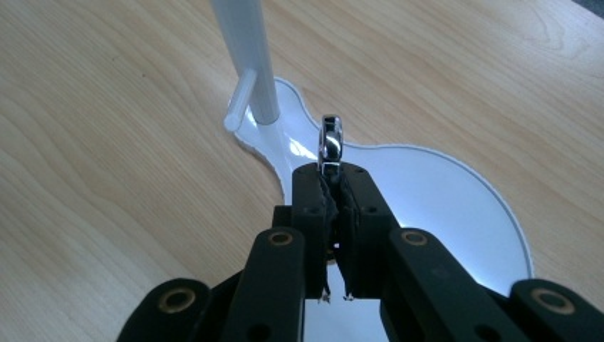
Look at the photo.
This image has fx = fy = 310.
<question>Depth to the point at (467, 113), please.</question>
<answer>approximately 24.2 centimeters</answer>
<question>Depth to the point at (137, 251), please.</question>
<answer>approximately 22.2 centimeters</answer>
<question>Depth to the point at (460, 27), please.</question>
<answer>approximately 26.0 centimeters</answer>
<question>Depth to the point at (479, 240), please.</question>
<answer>approximately 20.9 centimeters</answer>
